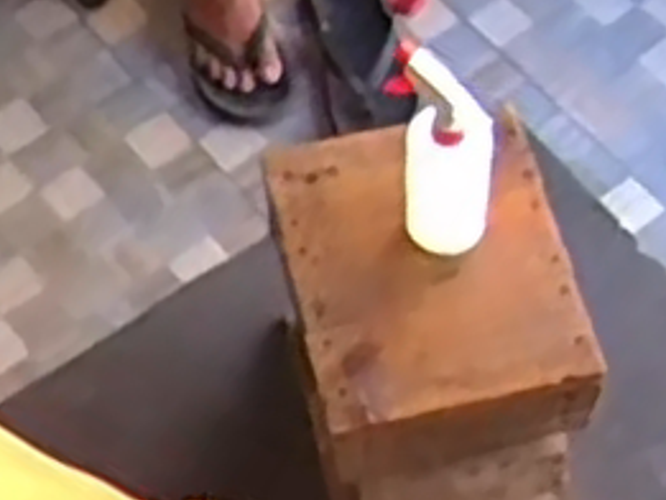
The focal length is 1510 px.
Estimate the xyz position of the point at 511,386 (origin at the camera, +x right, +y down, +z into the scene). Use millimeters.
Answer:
(160, 122, 1339)

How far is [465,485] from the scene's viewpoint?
1.495 metres

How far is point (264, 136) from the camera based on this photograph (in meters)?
2.013

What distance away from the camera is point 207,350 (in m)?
1.901

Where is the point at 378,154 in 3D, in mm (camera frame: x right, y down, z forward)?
(45, -93, 1473)

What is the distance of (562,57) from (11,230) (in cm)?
76.9

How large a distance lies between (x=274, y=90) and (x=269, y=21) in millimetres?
193

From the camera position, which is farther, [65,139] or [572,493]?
[65,139]

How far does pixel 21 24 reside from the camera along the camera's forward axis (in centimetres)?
213.4

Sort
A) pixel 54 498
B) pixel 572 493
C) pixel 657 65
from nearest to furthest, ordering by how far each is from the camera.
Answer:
pixel 54 498 < pixel 572 493 < pixel 657 65

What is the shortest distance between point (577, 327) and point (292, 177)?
0.316 metres

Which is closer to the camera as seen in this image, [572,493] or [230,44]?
[572,493]

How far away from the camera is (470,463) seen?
1458 mm

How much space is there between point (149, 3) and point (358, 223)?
896 mm

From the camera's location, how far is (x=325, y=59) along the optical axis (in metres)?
2.013

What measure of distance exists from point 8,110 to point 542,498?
94.0 centimetres

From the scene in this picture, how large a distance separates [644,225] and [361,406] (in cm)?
70.5

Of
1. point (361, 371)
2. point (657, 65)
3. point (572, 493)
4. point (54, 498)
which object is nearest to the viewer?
point (54, 498)

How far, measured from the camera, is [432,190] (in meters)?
1.372

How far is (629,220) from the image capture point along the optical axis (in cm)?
192.6

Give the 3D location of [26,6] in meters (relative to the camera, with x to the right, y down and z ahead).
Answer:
(-0.423, -0.337, 2.158)

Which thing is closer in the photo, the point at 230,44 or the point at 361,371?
the point at 361,371

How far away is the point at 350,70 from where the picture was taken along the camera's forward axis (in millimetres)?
2015
